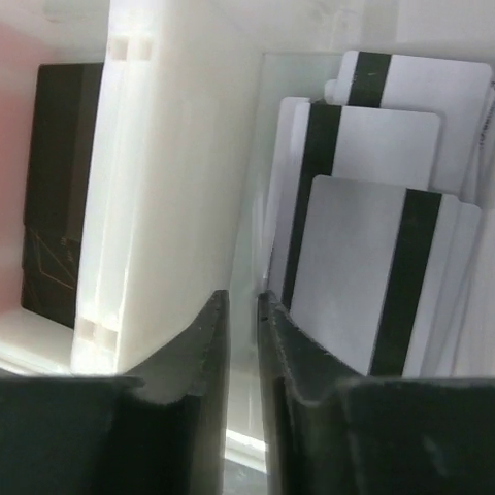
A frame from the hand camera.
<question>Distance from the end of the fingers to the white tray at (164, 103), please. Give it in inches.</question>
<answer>about 2.6 in</answer>
